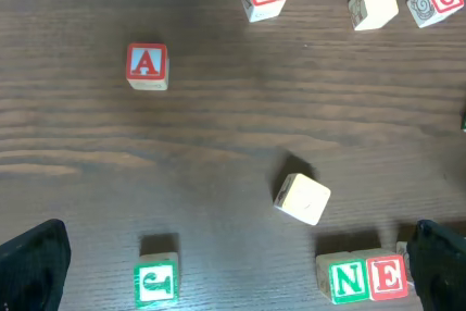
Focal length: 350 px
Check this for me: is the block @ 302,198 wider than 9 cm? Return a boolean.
false
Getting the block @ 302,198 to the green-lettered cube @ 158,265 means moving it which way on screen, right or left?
left
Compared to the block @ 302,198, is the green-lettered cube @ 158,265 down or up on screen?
down
